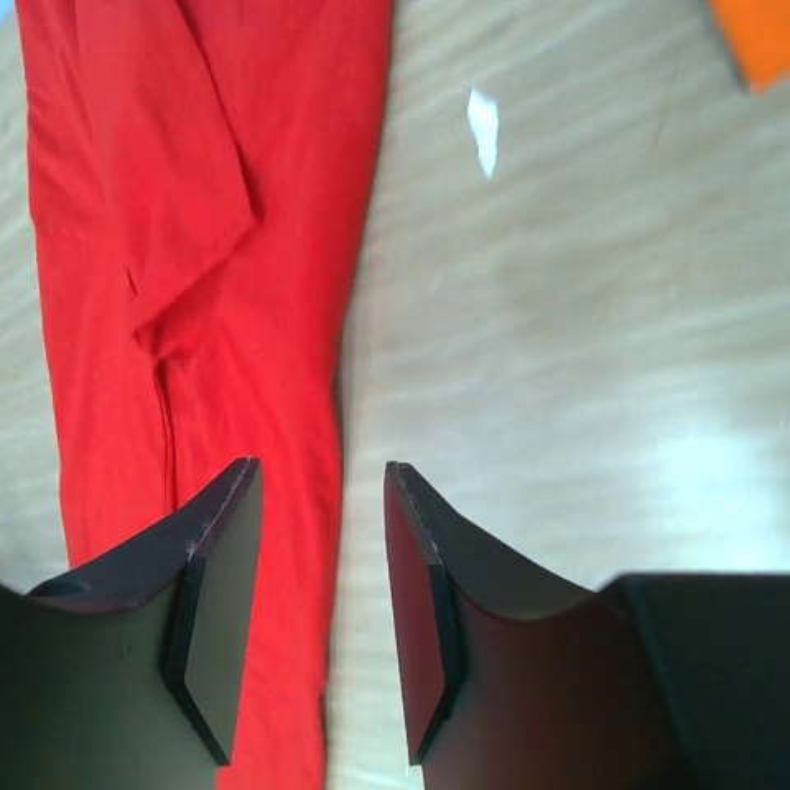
1. The gripper must shift which way to line up with the red cloth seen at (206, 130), left or right?
A. right B. left
B.
2. how much further forward from fingertips to the red cloth
A. 6.4 cm B. 20.5 cm C. 11.4 cm D. 3.6 cm
B.
